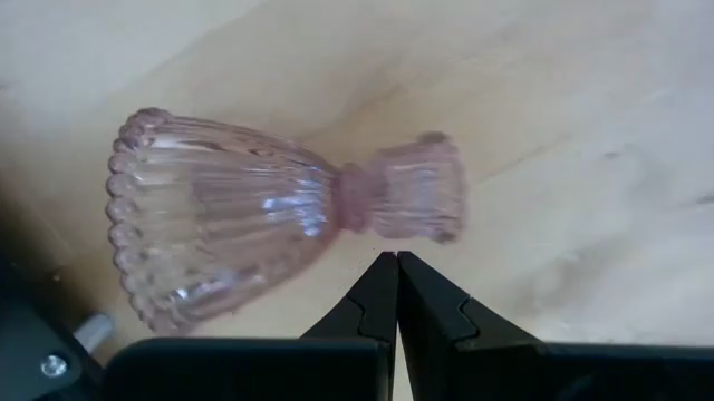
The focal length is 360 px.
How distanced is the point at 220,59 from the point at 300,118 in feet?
0.113

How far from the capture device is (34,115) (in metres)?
0.134

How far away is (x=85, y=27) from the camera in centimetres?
12.4

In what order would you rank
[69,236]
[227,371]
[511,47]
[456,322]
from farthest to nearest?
1. [69,236]
2. [511,47]
3. [456,322]
4. [227,371]

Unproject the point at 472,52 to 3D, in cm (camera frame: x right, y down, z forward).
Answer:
(4.0, -5.4, 12.7)

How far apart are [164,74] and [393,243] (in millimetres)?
108

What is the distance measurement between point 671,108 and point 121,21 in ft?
0.660

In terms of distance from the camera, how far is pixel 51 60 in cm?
12.8

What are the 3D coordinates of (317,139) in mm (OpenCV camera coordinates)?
(-16, -24, 137)

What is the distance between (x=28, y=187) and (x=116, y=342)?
0.079m

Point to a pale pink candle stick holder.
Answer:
(268, 206)

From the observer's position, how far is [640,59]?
12.8 cm

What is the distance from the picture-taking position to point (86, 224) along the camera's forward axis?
149 millimetres

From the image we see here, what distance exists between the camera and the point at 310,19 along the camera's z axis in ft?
0.406

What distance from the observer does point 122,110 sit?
134 mm

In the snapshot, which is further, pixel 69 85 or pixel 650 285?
pixel 650 285

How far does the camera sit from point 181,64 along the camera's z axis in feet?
0.421

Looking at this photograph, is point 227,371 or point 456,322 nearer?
point 227,371
